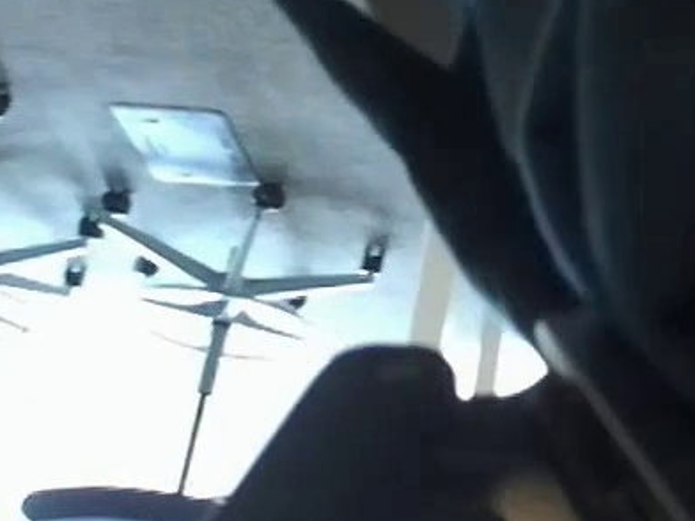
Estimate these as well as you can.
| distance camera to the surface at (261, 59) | 277.0 cm |
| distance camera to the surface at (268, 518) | 10.4 cm |
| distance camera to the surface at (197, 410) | 393.9 cm |
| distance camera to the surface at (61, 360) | 440.7 cm |
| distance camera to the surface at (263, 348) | 398.0 cm |
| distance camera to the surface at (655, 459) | 10.5 cm |
